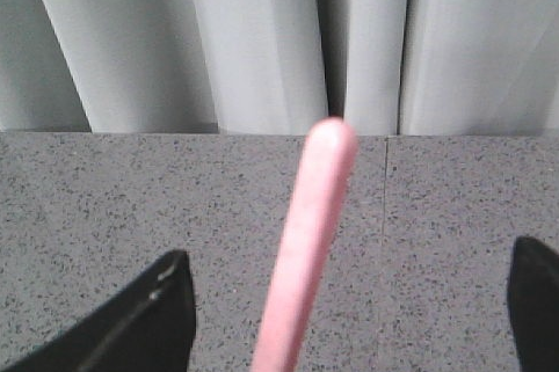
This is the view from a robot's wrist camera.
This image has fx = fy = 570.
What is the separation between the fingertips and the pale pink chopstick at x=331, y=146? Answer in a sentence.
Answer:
That's about 38 millimeters.
